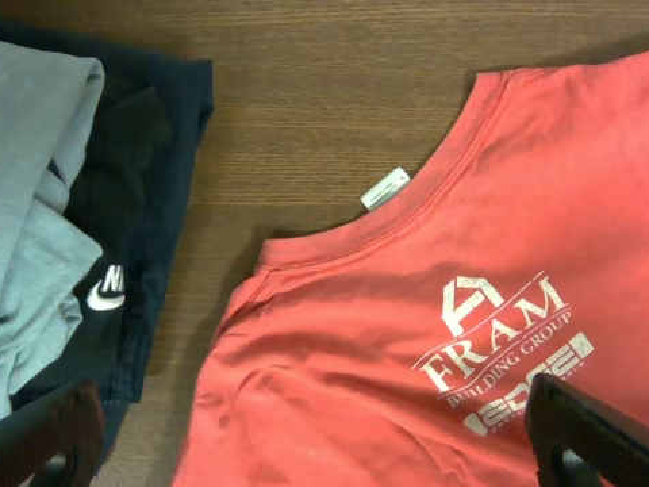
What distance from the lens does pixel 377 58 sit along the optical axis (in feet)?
0.943

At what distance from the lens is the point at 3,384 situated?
21.4 centimetres

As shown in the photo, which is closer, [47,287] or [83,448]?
[83,448]

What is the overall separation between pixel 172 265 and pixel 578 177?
0.264 meters

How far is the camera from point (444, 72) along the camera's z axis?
0.288 metres

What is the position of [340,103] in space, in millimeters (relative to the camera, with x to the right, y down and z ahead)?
(10, -91, 286)

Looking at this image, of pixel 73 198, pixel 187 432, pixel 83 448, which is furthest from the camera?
pixel 187 432

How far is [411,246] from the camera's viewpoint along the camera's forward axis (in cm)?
28.2

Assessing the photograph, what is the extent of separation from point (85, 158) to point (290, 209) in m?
0.119

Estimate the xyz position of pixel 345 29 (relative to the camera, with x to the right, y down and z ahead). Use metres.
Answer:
(0.014, -0.141, 0.287)

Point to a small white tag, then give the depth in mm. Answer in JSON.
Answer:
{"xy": [384, 188], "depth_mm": 284}

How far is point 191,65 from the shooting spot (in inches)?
9.57

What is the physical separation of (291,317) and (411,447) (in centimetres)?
11.2

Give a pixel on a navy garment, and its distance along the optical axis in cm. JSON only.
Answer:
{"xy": [148, 203], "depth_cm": 24.4}

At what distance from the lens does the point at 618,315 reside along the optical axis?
28.6 cm

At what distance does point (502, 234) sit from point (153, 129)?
0.220 meters

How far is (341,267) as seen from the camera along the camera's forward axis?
280mm

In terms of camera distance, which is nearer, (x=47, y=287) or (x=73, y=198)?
(x=47, y=287)

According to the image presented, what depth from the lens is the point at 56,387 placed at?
0.238m
